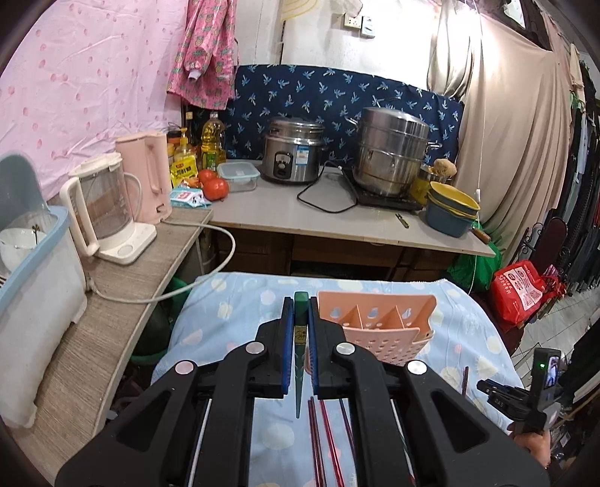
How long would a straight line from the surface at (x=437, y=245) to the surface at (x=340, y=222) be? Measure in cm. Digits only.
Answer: 34.2
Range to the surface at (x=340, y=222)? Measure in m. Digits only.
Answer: 0.710
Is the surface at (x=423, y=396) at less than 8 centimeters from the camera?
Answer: yep
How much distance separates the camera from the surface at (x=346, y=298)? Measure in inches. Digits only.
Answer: 12.3
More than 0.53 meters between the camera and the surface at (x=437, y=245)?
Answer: yep
